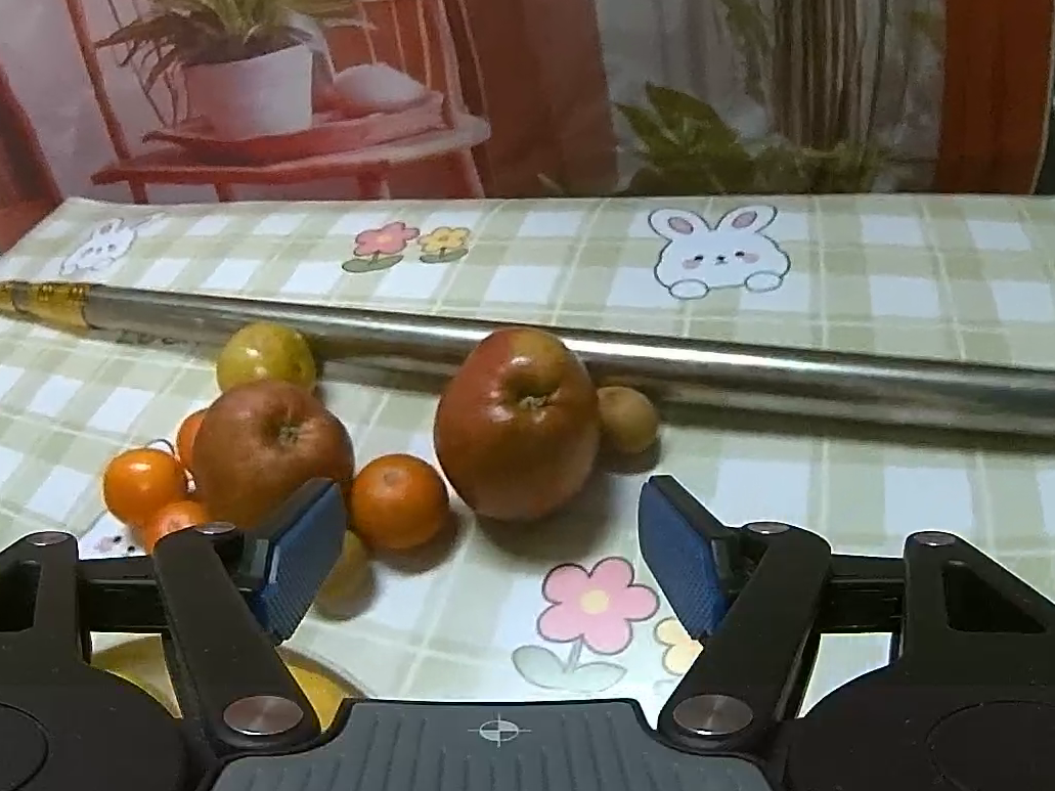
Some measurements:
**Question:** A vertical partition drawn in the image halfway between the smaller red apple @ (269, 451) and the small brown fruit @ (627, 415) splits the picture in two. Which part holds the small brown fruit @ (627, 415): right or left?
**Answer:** right

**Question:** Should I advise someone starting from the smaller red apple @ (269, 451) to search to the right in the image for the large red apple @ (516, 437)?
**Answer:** yes

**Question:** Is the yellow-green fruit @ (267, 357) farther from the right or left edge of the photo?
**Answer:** right

